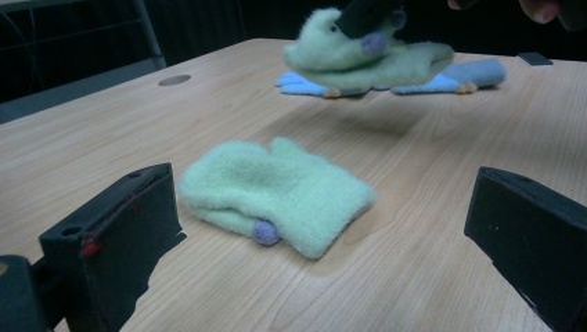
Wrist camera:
The purple pompom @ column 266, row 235 is fixed. To meet it, should the blue glove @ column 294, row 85 go farther from the camera or closer to the camera? Choose one of those two.
[A] farther
[B] closer
=> B
Looking from the purple pompom in the image, is the blue glove up or down?
[A] up
[B] down
=> A
Is the purple pompom narrow enough for a parallel gripper with a 30 millimeters stroke?
[A] Yes
[B] No
=> A
